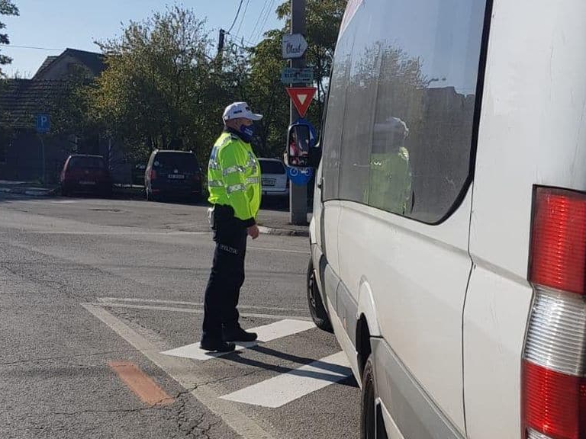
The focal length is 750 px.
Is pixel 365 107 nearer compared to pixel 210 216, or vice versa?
pixel 365 107

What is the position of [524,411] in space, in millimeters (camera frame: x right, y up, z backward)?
(517, -429, -1670)

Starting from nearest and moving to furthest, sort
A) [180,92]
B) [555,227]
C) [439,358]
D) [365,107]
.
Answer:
[555,227] < [439,358] < [365,107] < [180,92]

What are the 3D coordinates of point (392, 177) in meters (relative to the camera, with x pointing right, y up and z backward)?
(0.39, 0.16, -2.96)

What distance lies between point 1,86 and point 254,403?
1534 inches

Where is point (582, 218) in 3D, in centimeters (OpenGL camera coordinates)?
(61, 0, -157)

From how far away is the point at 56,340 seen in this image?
245 inches

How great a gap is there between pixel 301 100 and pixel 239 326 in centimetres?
850

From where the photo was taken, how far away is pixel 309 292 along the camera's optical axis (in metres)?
6.66

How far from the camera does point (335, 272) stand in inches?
188

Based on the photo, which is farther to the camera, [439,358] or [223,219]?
[223,219]

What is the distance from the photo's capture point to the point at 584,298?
5.18 feet

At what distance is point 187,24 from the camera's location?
1239 inches

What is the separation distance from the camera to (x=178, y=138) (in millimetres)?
30400

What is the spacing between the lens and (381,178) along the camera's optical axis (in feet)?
10.4

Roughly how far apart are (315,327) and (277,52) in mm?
24131

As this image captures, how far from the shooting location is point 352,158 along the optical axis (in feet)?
13.5

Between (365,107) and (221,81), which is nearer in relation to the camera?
(365,107)

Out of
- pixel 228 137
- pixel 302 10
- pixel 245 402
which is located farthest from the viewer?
pixel 302 10

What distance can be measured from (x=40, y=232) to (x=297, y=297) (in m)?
7.19

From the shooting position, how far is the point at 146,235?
1395 cm

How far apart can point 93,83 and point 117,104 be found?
6.13 meters

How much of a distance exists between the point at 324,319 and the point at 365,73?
10.4 ft
